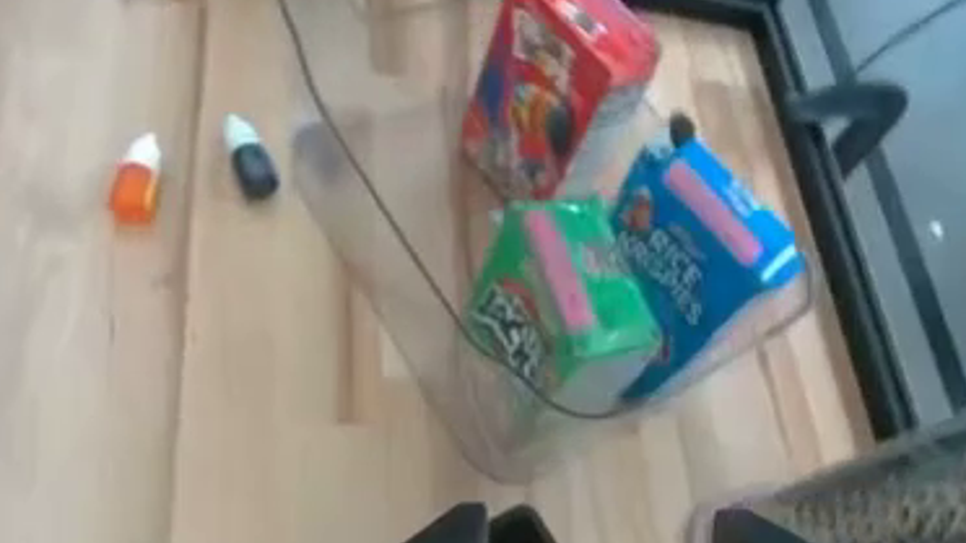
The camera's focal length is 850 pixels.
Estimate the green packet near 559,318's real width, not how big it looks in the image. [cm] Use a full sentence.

The width across the green packet near 559,318 works out to 7.8 cm.

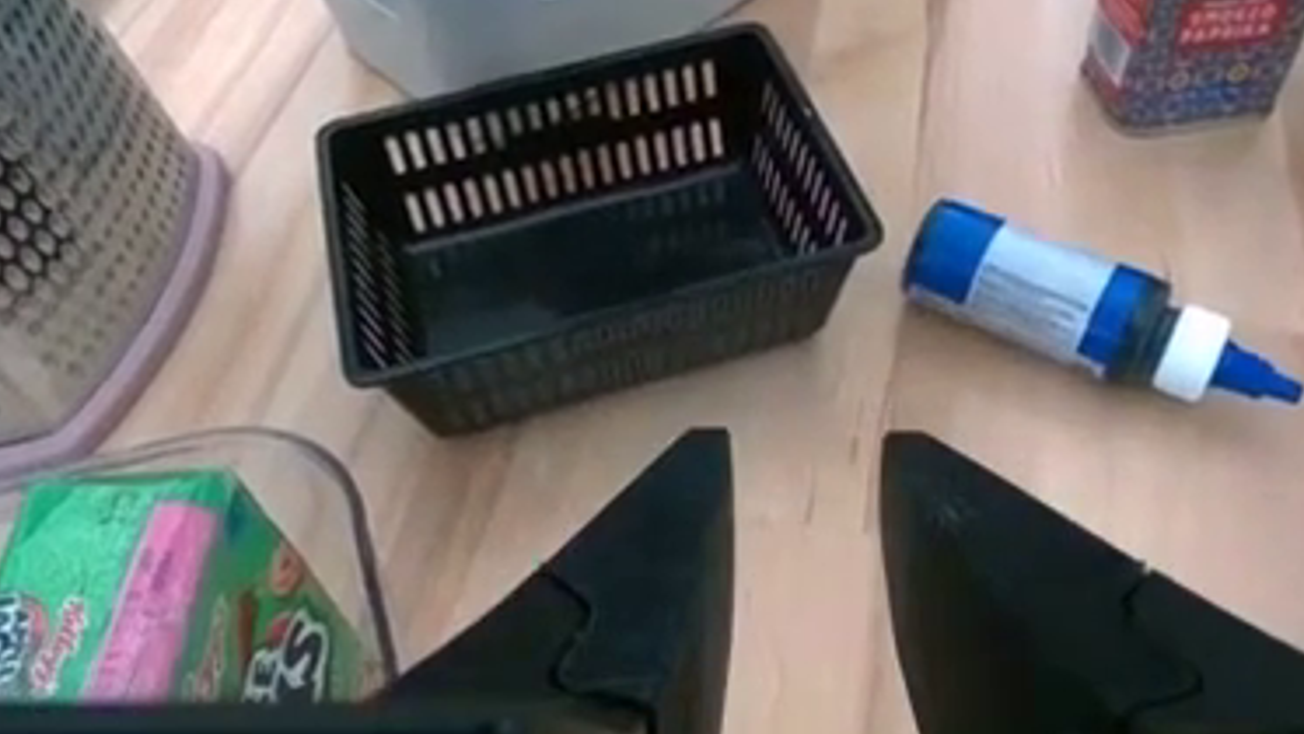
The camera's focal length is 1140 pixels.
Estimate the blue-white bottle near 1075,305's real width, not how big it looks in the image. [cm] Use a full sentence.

The width across the blue-white bottle near 1075,305 works out to 3.3 cm.

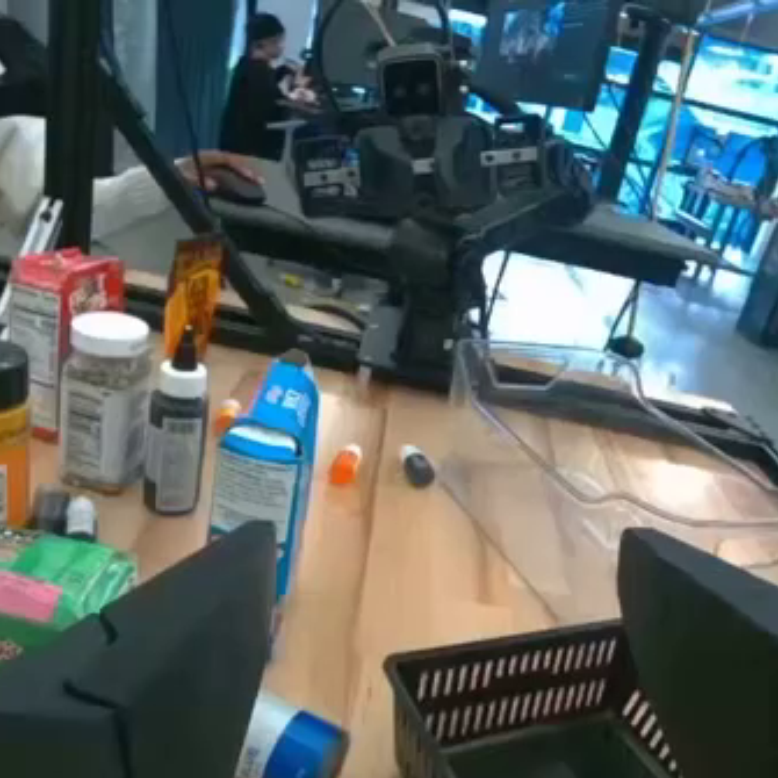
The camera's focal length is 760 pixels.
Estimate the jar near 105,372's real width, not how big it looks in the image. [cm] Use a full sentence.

The width across the jar near 105,372 works out to 4.8 cm.

